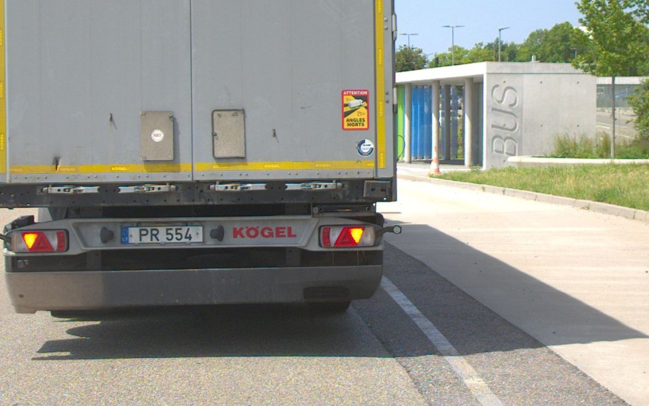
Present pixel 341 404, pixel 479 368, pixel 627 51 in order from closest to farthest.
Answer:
1. pixel 341 404
2. pixel 479 368
3. pixel 627 51

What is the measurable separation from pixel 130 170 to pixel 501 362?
2.65 metres

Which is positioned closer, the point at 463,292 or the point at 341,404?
the point at 341,404

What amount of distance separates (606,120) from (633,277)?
3360cm

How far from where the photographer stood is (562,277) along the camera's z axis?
17.0m

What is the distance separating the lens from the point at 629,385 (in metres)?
10.0

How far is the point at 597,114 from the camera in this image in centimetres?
5004

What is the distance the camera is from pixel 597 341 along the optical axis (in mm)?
12100

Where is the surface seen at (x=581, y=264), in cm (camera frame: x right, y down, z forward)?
(271, 65, 1836)

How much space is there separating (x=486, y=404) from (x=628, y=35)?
34488 millimetres

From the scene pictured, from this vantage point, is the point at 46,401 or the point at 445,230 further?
the point at 445,230

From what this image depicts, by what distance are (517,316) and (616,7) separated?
31.4 metres

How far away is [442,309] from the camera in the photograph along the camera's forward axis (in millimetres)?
13966

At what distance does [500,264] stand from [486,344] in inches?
255

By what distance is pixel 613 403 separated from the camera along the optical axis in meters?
9.54

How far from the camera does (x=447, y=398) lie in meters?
9.82

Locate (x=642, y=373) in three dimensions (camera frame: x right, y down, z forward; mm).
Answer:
(1932, 1026, 10616)

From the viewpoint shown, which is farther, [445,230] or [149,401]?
[445,230]

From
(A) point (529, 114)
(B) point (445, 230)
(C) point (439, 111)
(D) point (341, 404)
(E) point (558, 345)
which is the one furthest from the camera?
(C) point (439, 111)

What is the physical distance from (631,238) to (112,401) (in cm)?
1380

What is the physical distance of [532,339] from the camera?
12.2 metres

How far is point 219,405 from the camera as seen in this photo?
9.39 meters

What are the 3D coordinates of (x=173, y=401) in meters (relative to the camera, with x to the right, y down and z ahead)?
(-0.85, 1.10, 9.74)
